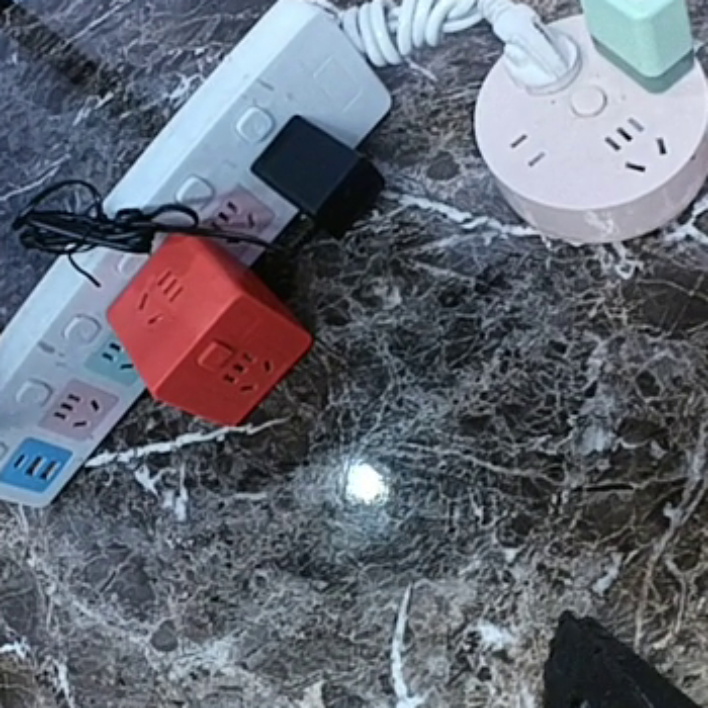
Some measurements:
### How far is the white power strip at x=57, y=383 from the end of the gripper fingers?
About 258 mm straight-line.

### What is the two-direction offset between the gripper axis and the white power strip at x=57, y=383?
You'd move 107 mm to the left and 84 mm down.

